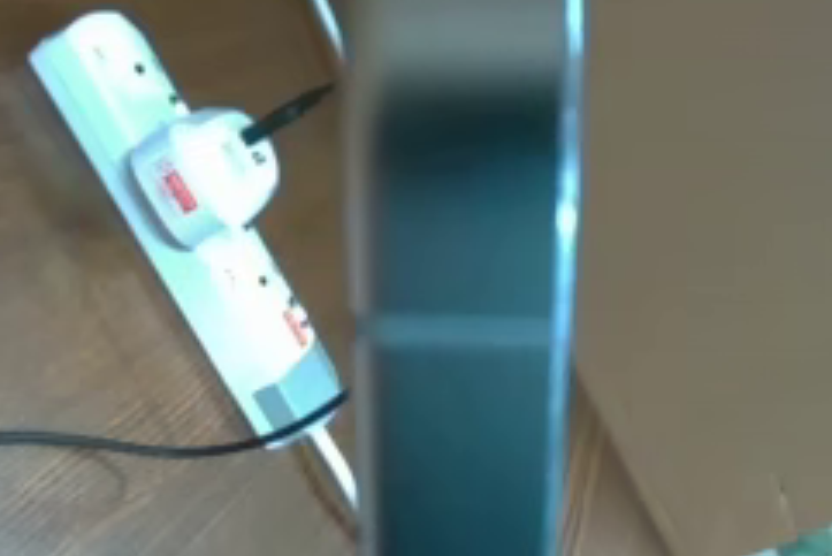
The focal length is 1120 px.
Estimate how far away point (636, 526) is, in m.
0.940
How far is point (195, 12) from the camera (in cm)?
60.5
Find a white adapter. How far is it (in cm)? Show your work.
Position in the image: (184, 174)
Edges: (97, 16), (327, 397)
Span in the image = sqrt((327 - 97)^2 + (397 - 16)^2) = 445 px
Actual span: about 19.9 cm
Depth = focal length * actual span / span in the image = 1120 * 19.9 / 445 = 50.1 cm
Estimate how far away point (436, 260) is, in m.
0.047
